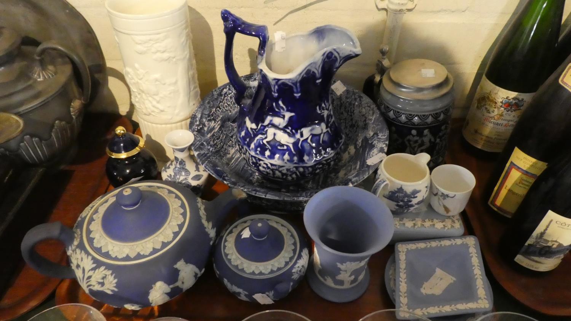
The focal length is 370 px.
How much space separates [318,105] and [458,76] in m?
0.43

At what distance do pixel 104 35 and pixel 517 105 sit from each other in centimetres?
81

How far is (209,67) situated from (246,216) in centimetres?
39

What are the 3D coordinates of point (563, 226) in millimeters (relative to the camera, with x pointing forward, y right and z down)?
(505, 379, 90)

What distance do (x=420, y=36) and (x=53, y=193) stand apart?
2.50 ft

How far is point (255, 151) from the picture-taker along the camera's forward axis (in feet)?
1.89

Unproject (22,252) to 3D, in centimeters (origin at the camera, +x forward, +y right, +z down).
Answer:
(46, -32, 11)

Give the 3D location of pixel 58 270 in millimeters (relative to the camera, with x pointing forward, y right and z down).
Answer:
(493, -301, 146)

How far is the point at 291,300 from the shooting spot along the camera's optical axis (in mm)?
539

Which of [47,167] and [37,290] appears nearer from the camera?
[37,290]

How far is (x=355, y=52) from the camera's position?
1.67ft

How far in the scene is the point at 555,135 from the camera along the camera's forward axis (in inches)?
22.2

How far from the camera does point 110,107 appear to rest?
0.88 meters

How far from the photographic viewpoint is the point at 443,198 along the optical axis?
597 mm

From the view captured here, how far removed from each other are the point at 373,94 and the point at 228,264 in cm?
47

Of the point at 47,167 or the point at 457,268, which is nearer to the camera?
the point at 457,268

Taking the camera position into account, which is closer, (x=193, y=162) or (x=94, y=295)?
(x=94, y=295)

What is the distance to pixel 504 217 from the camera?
25.4 inches

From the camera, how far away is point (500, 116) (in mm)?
689

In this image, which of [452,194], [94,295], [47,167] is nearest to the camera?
[94,295]

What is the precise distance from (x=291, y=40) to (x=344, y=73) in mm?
242

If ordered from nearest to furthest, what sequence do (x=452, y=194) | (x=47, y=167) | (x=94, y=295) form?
1. (x=94, y=295)
2. (x=452, y=194)
3. (x=47, y=167)

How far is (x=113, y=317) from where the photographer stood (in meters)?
0.52
